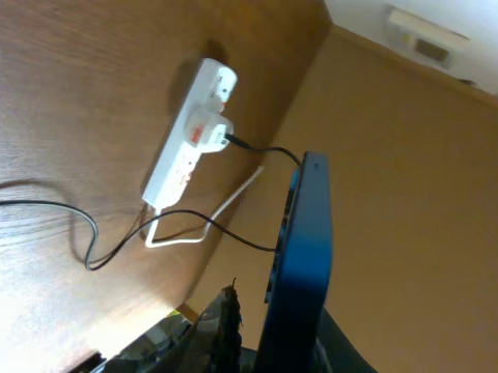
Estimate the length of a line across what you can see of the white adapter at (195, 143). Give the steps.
True span ≈ 20.6 cm
Edges: (166, 206), (230, 69)
Span in the image = √((230 - 166)² + (206 - 69)²) = 151 px
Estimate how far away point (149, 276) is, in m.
0.613
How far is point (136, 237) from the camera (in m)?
0.497
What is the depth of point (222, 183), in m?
0.683
